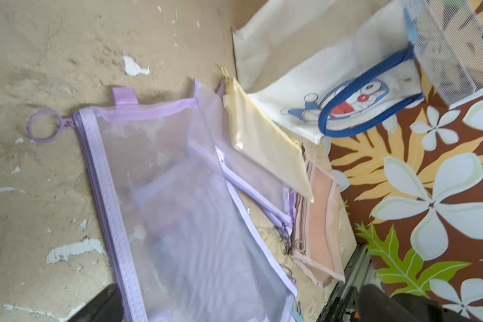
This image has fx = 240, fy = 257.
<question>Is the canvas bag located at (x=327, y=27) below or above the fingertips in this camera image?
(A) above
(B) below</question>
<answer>A</answer>
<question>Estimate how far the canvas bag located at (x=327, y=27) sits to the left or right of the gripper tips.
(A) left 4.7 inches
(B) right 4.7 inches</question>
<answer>B</answer>
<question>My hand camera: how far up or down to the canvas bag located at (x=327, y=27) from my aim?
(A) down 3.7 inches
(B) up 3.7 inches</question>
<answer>B</answer>
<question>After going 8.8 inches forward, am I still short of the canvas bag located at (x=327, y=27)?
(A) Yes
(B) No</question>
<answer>A</answer>
